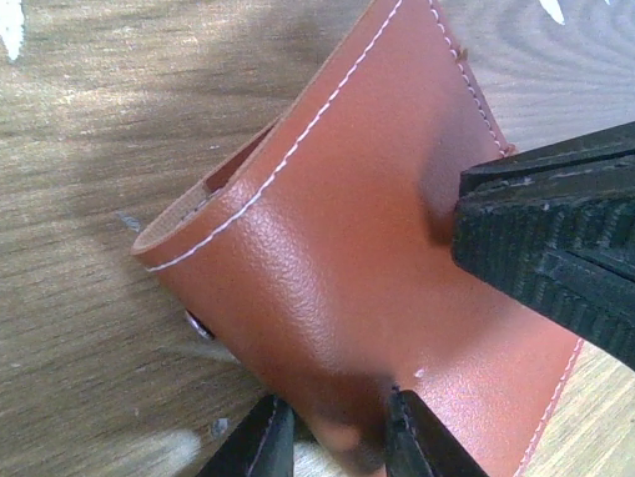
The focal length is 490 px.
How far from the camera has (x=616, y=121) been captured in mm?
167

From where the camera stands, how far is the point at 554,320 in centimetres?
8.5

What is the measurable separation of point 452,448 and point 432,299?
3.3cm

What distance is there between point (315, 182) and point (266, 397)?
40mm

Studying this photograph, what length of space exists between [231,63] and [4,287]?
2.05 inches

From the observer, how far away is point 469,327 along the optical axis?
103mm

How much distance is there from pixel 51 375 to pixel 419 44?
0.274ft

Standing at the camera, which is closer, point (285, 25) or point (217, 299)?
point (217, 299)

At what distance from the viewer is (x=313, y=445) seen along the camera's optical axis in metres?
0.103

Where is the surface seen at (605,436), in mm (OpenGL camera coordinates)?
(106, -73, -173)

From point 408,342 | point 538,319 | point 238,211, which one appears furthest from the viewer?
point 538,319

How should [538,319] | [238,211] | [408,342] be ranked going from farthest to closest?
[538,319] > [408,342] > [238,211]

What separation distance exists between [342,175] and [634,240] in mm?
44

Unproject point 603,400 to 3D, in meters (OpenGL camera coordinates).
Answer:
(0.103, -0.058, -0.171)

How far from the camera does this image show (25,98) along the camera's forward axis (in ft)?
0.237

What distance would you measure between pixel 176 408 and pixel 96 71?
0.057 metres

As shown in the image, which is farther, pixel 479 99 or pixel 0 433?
pixel 479 99

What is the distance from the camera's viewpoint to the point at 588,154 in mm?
74

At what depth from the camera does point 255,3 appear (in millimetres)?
91

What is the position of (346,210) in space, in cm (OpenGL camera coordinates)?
(0.5, 0.5, -8.1)

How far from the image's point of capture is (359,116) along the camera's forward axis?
0.082 meters

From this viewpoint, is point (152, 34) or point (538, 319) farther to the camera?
point (538, 319)

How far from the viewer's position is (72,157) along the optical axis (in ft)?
0.249
